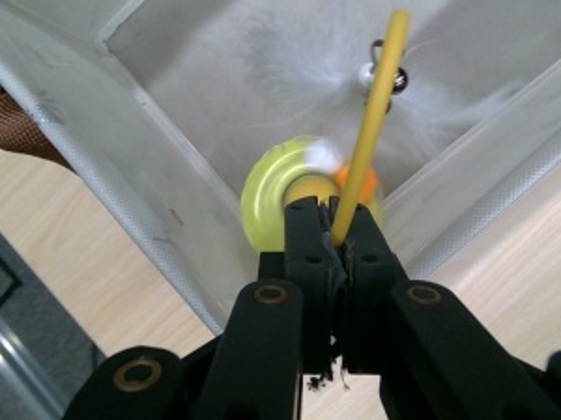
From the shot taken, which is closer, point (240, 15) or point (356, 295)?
point (356, 295)

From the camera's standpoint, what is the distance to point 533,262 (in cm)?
32.6

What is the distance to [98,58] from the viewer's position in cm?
33.3

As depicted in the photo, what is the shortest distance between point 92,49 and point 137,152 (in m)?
0.161

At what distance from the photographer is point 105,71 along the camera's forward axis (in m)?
0.325

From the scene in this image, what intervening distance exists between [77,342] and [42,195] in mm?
820

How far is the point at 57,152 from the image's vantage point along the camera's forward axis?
0.620ft

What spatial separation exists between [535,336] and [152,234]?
325 mm

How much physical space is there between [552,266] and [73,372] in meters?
1.118

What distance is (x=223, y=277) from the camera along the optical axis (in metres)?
0.201

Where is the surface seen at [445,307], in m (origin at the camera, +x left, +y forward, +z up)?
(-0.029, 0.070, -0.017)

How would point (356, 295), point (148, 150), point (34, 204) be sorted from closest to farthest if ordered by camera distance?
point (356, 295) < point (148, 150) < point (34, 204)

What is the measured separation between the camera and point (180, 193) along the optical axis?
24.7 centimetres

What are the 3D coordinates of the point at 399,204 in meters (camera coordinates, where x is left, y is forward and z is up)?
(-0.090, 0.305, 0.004)

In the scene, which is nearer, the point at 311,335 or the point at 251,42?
the point at 311,335

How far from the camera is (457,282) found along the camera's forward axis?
335 mm

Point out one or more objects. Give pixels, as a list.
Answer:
- yellow-and-orange ball [294,187]
- thin yellow cord [371,127]

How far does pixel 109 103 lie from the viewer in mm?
261
